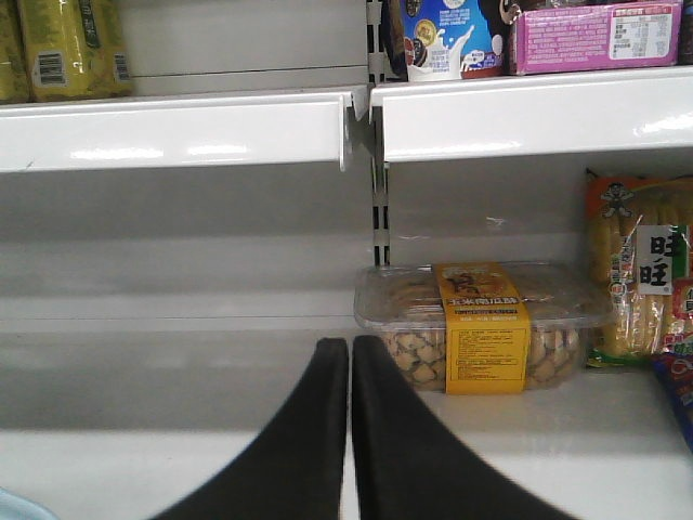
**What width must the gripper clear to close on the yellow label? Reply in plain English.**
3 inches, roughly.

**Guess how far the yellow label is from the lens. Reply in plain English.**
19 inches.

